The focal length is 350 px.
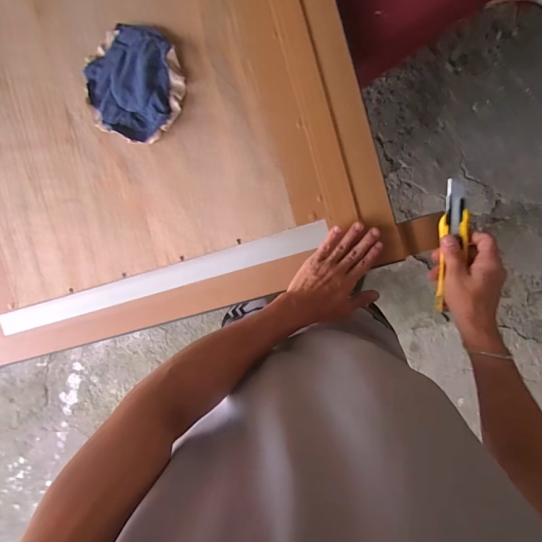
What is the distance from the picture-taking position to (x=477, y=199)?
122.3 centimetres

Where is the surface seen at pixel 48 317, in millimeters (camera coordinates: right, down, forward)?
(-381, 80, 604)

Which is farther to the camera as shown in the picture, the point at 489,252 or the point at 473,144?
the point at 473,144

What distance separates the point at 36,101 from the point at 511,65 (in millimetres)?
1368

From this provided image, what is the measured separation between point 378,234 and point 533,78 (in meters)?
1.115

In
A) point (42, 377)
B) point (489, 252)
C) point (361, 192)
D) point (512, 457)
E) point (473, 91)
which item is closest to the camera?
point (512, 457)

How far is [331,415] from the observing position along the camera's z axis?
11.14 inches

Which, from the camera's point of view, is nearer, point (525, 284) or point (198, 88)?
point (198, 88)

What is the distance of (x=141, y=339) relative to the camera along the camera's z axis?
4.816ft

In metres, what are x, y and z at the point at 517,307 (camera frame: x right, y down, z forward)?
(0.870, 0.127, 1.243)

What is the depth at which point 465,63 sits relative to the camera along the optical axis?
1.172 metres

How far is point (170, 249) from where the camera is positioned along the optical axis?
22.27 inches

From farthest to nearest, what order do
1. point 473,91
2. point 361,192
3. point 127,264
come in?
point 473,91
point 127,264
point 361,192

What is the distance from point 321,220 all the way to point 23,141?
1.675ft

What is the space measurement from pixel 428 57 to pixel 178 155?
41.78 inches

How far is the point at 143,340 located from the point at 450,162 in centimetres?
134.6

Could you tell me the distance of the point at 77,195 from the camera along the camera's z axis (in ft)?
1.890

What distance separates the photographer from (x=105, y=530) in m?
0.208

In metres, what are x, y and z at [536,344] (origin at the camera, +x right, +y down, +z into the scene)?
(0.938, 0.258, 1.245)

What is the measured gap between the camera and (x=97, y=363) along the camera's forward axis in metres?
1.502

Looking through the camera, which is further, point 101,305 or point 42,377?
point 42,377

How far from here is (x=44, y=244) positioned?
0.594m

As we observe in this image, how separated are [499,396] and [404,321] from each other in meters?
0.961
